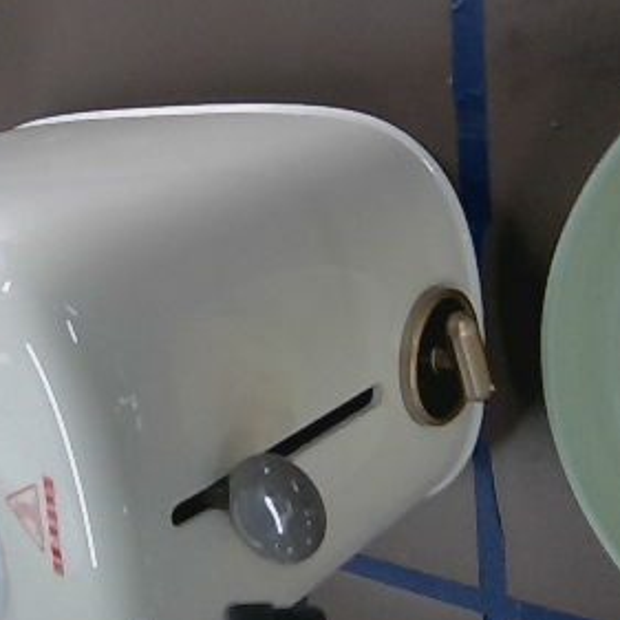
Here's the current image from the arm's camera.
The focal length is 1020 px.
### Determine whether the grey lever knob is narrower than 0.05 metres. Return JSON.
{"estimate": true}

